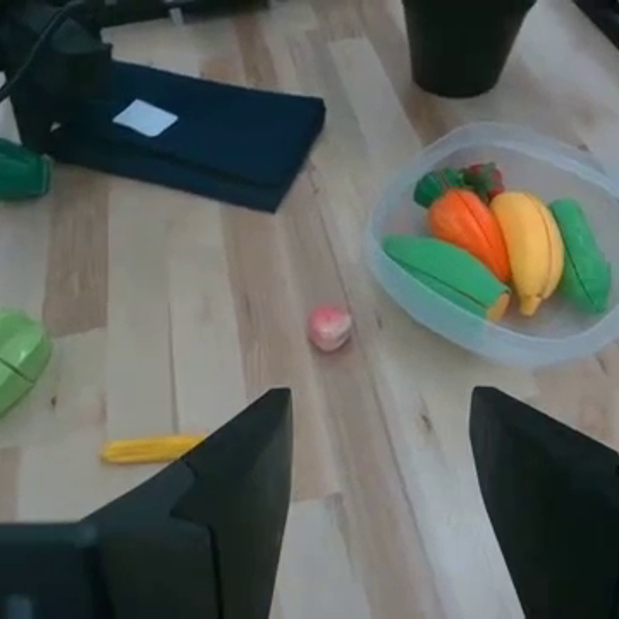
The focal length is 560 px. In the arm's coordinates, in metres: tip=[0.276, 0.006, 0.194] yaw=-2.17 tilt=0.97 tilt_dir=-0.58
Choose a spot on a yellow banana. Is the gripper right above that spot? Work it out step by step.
Yellow banana: at (532, 246)
Where the gripper would land: (367, 588)
Gap right in the picture ≈ 0.110 m
Gap up in the picture ≈ 0.190 m
Picture right, in the arm's axes = (cos(yaw), sin(yaw)) = (cos(-2.17), sin(-2.17)) = (-0.564, -0.826)
Picture up, in the arm's axes = (-sin(yaw), cos(yaw)) = (0.826, -0.564)
Move = gap right × picture right + gap up × picture up = 0.110 × (-0.564, -0.826) + 0.190 × (0.826, -0.564) = (0.095, -0.198) m
New position = tip + move = (0.276, 0.006) + (0.095, -0.198) = (0.371, -0.192) m
Length of the move = √(0.095² + (-0.198)²) = 0.220 m
Lined up (within 0.02 m)? 0.220 ≥ 0.02, so no
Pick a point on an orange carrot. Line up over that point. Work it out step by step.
Orange carrot: at (468, 224)
Where the gripper would land: (367, 588)
Gap right in the picture ≈ 0.072 m
Gap up in the picture ≈ 0.210 m
Picture right, in the arm's axes = (cos(yaw), sin(yaw)) = (cos(-2.17), sin(-2.17)) = (-0.564, -0.826)
Picture up, in the arm's axes = (-sin(yaw), cos(yaw)) = (0.826, -0.564)
Move = gap right × picture right + gap up × picture up = 0.072 × (-0.564, -0.826) + 0.210 × (0.826, -0.564) = (0.133, -0.178) m
New position = tip + move = (0.276, 0.006) + (0.133, -0.178) = (0.409, -0.172) m
Length of the move = √(0.133² + (-0.178)²) = 0.222 m
Lined up before the move (within 0.02 m)? 0.222 ≥ 0.02, so no
